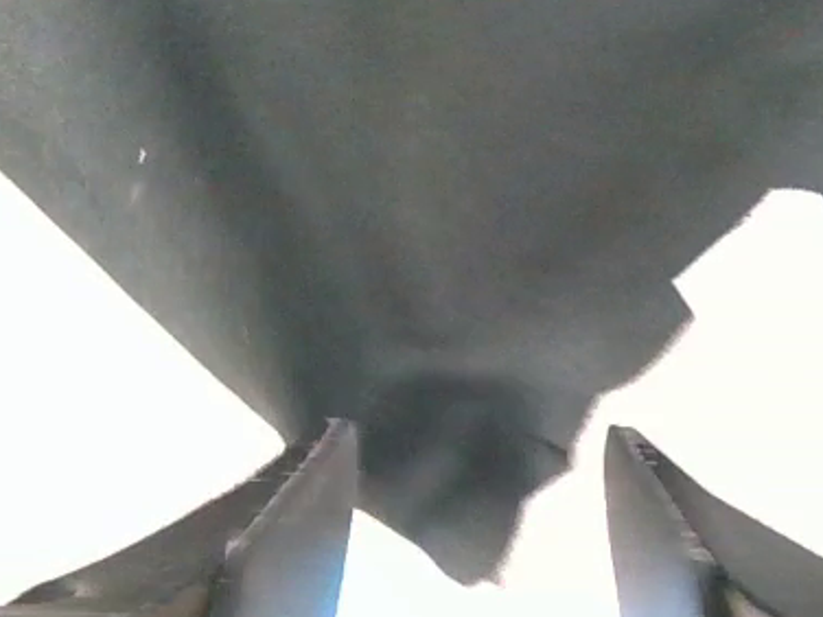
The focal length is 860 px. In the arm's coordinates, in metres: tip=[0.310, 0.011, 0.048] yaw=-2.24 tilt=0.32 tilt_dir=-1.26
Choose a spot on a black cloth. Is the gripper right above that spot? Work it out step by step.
Black cloth: pixel (397, 95)
Going straight down, the gripper lands at: (448, 327)
Offset right in the image ≈ -0.007 m
Offset up in the image ≈ 0.049 m
Image right, in the arm's axes = (cos(yaw), sin(yaw)) = (cos(-2.24), sin(-2.24)) = (-0.620, -0.784)
Image up, in the arm's axes = (-sin(yaw), cos(yaw)) = (0.784, -0.620)
Move = offset right × image right + offset up × image up = -0.007 × (-0.620, -0.784) + 0.049 × (0.784, -0.620) = (0.043, -0.025) m
Target = tip + move = (0.310, 0.011) + (0.043, -0.025) = (0.353, -0.014) m
Distance to move = √(0.043² + (-0.025)²) = 0.050 m
Lined up (within 0.02 m)? 0.050 ≥ 0.02, so no
